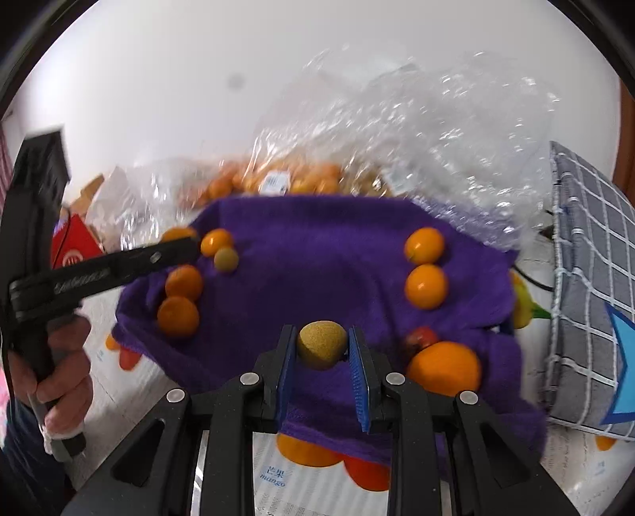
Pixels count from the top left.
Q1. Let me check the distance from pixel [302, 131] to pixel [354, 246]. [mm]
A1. 217 mm

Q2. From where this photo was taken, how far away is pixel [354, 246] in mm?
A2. 232 mm

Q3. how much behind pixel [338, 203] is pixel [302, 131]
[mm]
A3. 77 mm

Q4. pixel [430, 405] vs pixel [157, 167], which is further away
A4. pixel [157, 167]

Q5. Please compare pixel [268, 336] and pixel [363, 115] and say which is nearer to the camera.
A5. pixel [268, 336]

